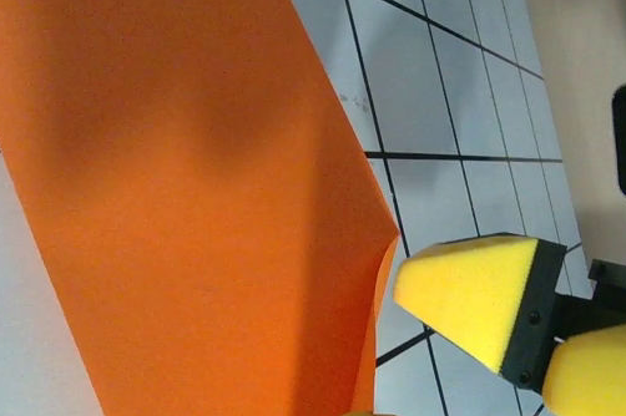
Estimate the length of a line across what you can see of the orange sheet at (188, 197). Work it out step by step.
Actual span ≈ 9.8 cm
Edge pixels: (43, 256), (352, 133)
Span in the image = √((352 - 43)² + (256 - 133)²) = 333 px
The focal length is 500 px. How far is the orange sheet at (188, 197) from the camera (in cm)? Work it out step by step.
Depth = focal length × actual span / span in the image = 500 × 9.8 / 333 = 14.7 cm
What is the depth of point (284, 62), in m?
0.164
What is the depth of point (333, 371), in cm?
14.7
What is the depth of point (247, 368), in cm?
14.2
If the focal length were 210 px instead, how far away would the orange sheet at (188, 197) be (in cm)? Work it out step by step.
Depth = focal length × actual span / span in the image = 210 × 9.8 / 333 = 6.2 cm
